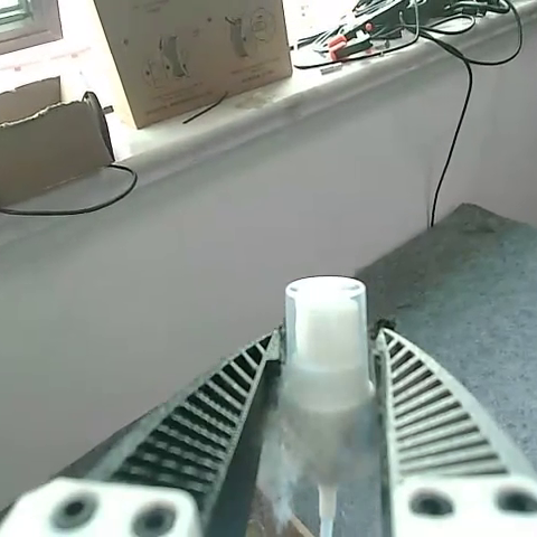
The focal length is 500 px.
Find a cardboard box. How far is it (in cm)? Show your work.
Location: (175, 55)
Edge pixels: (105, 65), (286, 38)
Span in the image = sqrt((286 - 105)**2 + (65 - 38)**2) = 183 px
Actual span ~ 18.8 cm
Distance = focal length * actual span / span in the image = 500 * 18.8 / 183 = 51.4 cm
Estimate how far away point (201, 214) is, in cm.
50.3
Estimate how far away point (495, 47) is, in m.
0.693
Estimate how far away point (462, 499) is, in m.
0.074
